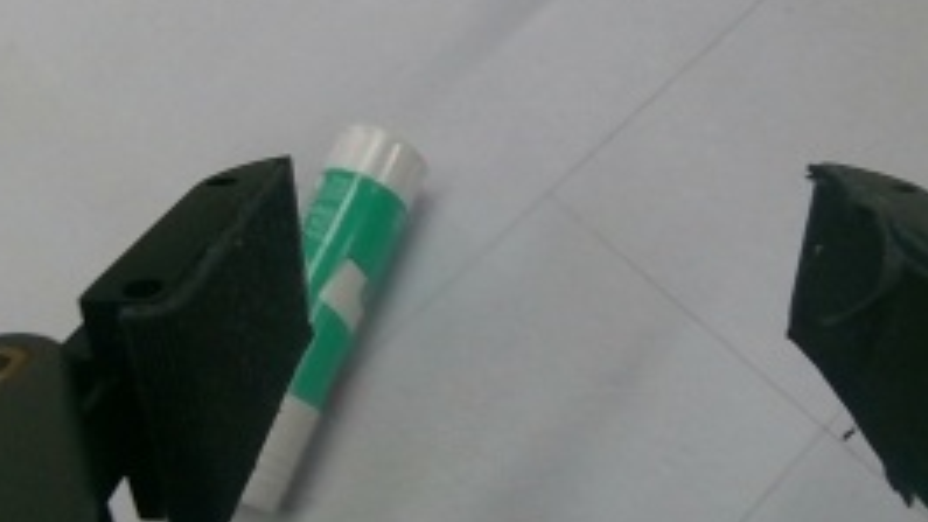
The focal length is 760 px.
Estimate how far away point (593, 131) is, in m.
0.214
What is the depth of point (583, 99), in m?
0.218
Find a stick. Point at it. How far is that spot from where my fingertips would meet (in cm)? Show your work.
Where the fingertips would meet: pixel (534, 251), depth ≈ 10.8 cm
Stick: pixel (348, 257), depth ≈ 18.4 cm
Forward = object depth - fingertip depth = 18.4 - 10.8 = 7.6 cm
Right of the fingertips ≈ -4.2 cm
Down from the fingertips ≈ -0.2 cm
Distance = sqrt(forward^2 + right^2 + down^2) = sqrt(7.6^2 + (-4.2)^2 + (-0.2)^2) = 8.7 cm
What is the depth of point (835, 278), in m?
0.103
